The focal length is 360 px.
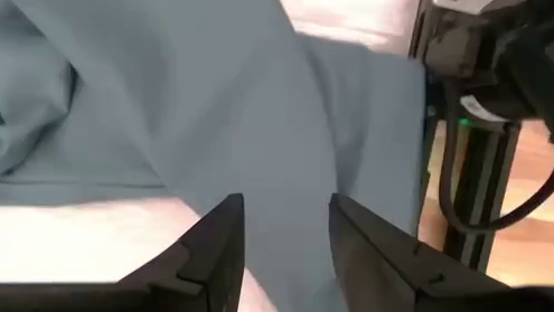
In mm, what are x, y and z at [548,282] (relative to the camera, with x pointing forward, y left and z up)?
(277, -196, -91)

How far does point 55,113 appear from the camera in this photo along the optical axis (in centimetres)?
21.4

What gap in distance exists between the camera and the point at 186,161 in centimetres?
22.5

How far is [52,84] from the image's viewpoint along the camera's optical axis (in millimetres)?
212

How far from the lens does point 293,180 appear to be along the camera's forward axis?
0.23 m

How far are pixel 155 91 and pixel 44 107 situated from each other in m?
0.07

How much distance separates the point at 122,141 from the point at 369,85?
0.536ft

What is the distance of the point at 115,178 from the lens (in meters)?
0.23

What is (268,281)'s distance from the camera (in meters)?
0.24

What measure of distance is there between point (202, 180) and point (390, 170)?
0.12 m

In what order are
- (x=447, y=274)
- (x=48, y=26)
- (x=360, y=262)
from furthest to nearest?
(x=48, y=26), (x=360, y=262), (x=447, y=274)

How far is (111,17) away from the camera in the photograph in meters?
0.21

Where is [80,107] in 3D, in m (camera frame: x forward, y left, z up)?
(0.217, 0.123, 0.030)

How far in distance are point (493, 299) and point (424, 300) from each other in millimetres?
15

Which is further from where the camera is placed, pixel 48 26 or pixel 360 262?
pixel 48 26

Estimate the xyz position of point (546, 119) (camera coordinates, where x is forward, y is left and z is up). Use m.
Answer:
(0.129, -0.092, 0.013)

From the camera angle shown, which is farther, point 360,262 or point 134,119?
point 134,119

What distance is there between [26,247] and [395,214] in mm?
248

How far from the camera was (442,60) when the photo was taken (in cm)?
19.8

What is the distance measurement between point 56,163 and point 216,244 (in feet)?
0.65

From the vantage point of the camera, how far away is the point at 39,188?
0.744ft

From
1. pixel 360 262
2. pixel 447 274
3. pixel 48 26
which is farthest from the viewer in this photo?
pixel 48 26

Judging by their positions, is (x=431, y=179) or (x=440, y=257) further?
(x=431, y=179)
